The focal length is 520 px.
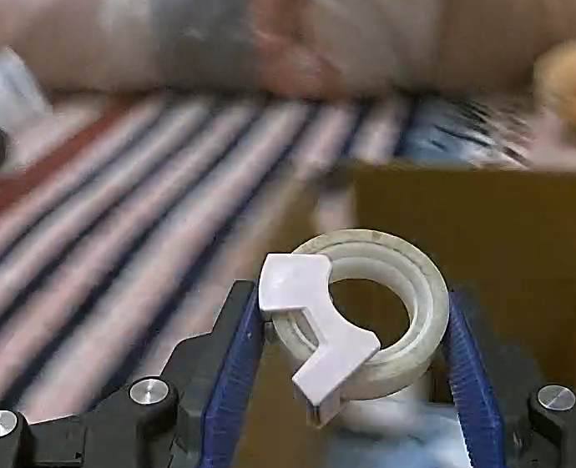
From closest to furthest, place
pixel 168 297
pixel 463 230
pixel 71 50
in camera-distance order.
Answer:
pixel 463 230 → pixel 168 297 → pixel 71 50

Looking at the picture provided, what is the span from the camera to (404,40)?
58.9 centimetres

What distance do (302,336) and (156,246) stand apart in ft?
1.279

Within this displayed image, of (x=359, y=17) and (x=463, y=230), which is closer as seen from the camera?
(x=463, y=230)

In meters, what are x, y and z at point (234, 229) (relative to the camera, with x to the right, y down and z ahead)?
(-0.051, -0.003, 0.489)

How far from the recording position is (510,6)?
0.523 metres

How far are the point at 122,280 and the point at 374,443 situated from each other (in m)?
0.270

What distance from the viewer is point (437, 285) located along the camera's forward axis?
0.380 ft

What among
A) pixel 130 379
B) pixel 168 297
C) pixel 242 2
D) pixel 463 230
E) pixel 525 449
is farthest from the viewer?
pixel 242 2

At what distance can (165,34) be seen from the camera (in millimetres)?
667

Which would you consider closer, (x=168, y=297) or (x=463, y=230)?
(x=463, y=230)

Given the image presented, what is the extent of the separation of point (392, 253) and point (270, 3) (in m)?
0.593

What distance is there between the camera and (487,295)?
0.242 m

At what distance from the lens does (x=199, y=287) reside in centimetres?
42.7

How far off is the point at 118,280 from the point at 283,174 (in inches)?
8.59

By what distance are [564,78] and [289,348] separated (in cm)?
43.5

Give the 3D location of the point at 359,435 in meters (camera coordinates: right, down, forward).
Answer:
(0.036, 0.111, 0.265)

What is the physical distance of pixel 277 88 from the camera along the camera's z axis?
701mm

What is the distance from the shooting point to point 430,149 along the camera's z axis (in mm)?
578

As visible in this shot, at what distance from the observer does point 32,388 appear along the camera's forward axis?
34.4 cm

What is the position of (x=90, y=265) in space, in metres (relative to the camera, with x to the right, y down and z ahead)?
(-0.185, 0.033, 0.456)

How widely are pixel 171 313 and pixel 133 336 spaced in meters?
0.037

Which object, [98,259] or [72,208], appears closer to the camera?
[98,259]
